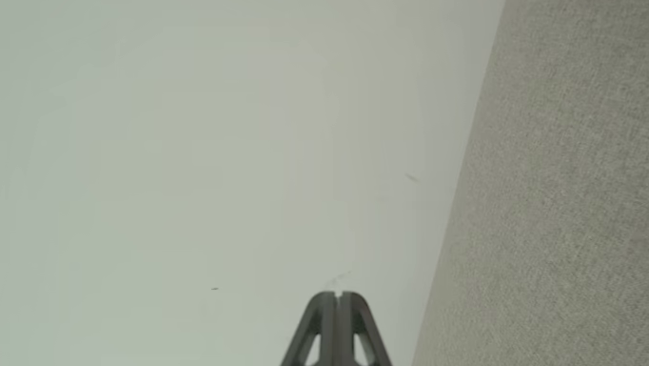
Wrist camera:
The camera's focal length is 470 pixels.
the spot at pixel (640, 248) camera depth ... 6.6 in
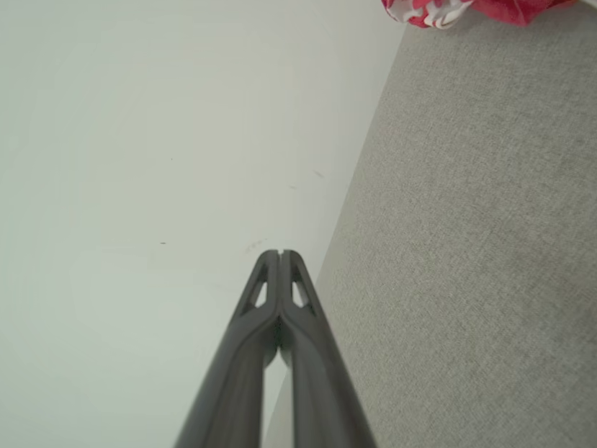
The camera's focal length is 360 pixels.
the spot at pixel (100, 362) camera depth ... 18.9 in
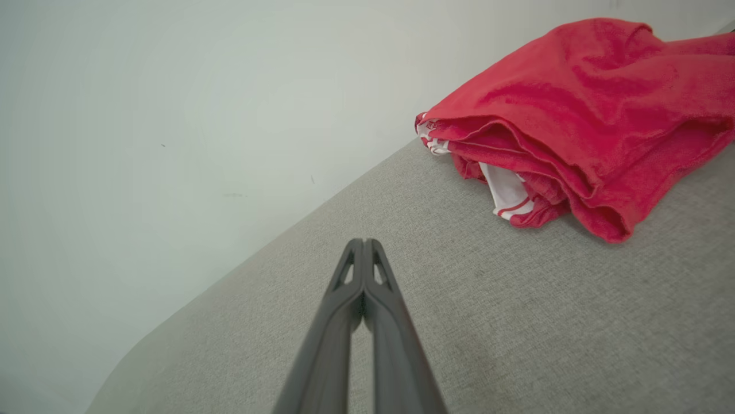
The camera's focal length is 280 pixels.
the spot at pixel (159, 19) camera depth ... 17.9 in
